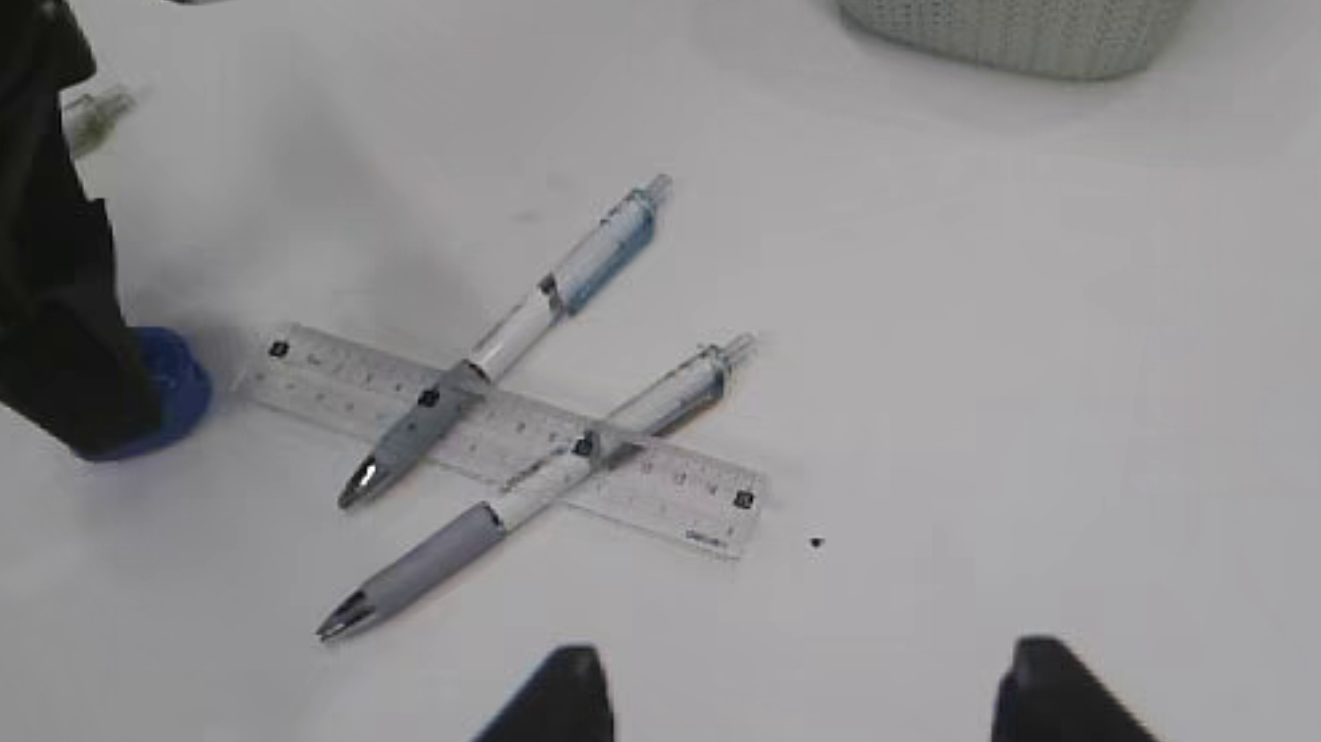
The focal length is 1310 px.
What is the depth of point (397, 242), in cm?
43.6
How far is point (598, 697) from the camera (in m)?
0.107
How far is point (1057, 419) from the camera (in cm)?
39.8
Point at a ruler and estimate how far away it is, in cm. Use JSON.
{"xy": [687, 496], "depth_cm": 37.4}
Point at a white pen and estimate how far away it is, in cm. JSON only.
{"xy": [622, 234], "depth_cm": 42.7}
